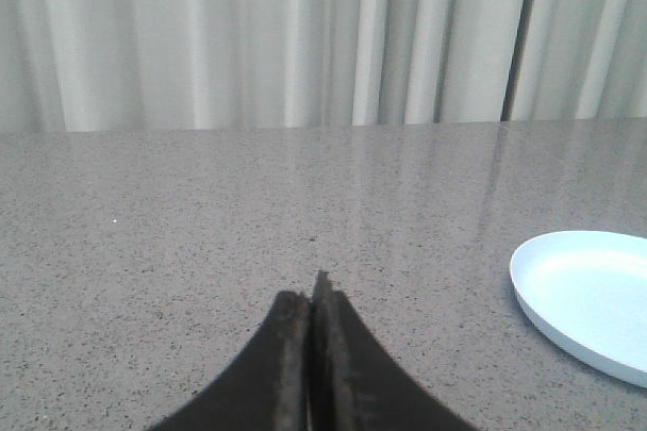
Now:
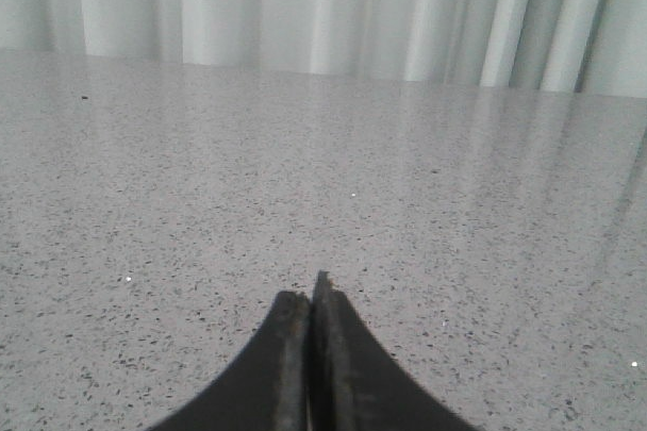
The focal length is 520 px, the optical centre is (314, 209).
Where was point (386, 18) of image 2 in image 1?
[261, 75]
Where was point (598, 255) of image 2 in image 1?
[439, 313]
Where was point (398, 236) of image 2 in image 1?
hidden
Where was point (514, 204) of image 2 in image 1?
[377, 269]
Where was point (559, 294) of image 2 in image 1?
[408, 360]
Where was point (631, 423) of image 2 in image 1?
out of view
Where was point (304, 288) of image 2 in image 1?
hidden
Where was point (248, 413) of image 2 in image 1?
on the gripper
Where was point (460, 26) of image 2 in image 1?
[328, 76]
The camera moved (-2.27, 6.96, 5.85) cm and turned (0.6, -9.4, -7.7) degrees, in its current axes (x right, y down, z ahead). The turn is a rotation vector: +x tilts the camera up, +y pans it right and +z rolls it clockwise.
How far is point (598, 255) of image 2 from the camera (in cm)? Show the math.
In image 1: (439, 313)
Lens distortion: small
With the camera's turn undone = (439, 313) rotated by (-0.6, 9.4, 7.7) degrees = (517, 347)
Shift in y = 347 - 255 = 92 px
Pixels from centre = 347 - 209 = 138 px
Depth = (focal length * move down - pixels from centre * move ahead) / shift = (520 * 6.96 - 138 * 5.85) / 92 = (3619.2 - 807.3) / 92 = 2811.9 / 92 = 30.6 cm
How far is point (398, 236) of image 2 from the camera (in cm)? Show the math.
In image 1: hidden, so can't triangulate
Depth by eye ≈ 31.2 cm
